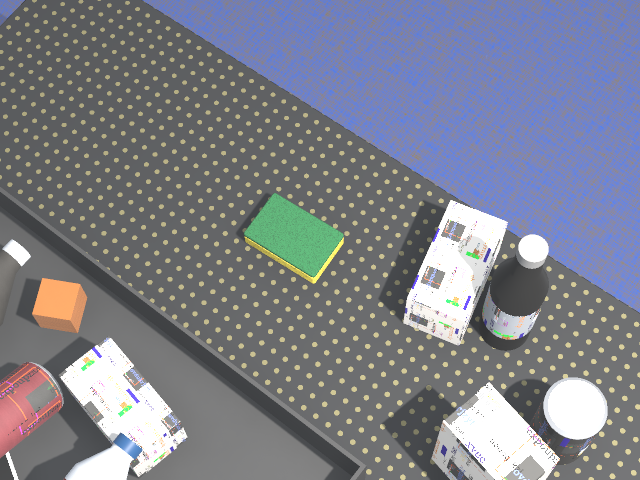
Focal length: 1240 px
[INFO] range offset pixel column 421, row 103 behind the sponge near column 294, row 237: 3.9 feet
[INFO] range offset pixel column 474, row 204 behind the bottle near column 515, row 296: 4.1 feet
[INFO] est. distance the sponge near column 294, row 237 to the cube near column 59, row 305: 0.9 feet
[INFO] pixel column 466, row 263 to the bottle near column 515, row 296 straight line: 0.3 feet
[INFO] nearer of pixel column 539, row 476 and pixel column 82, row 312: pixel column 539, row 476
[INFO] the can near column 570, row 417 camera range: 4.2 feet
